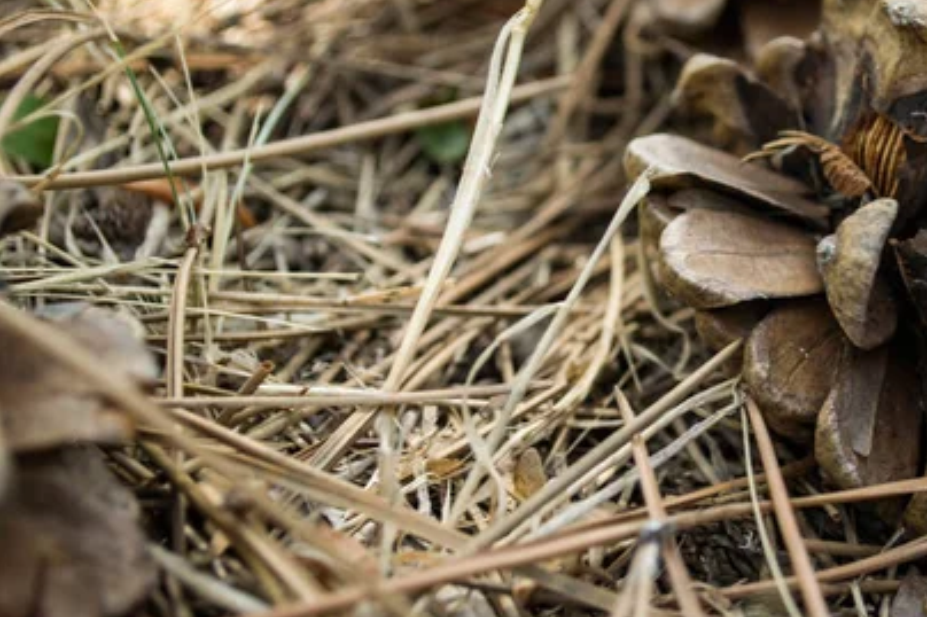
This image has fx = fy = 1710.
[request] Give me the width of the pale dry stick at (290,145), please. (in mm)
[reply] 2 millimetres.
